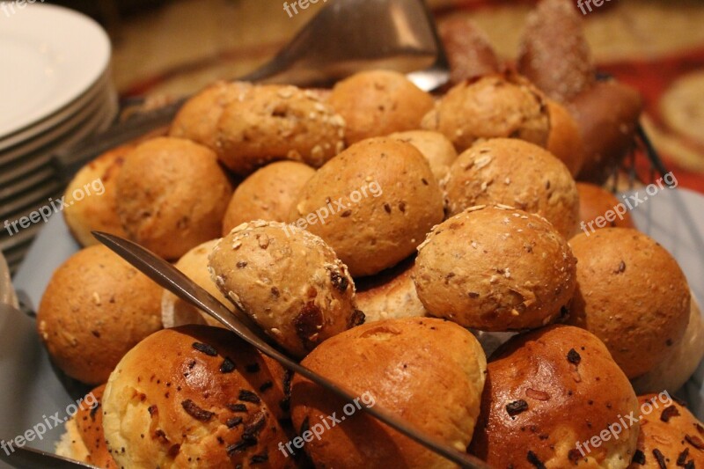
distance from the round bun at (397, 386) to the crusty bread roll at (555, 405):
7.0 centimetres
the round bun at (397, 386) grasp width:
8.3 centimetres
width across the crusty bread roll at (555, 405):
6.6 centimetres
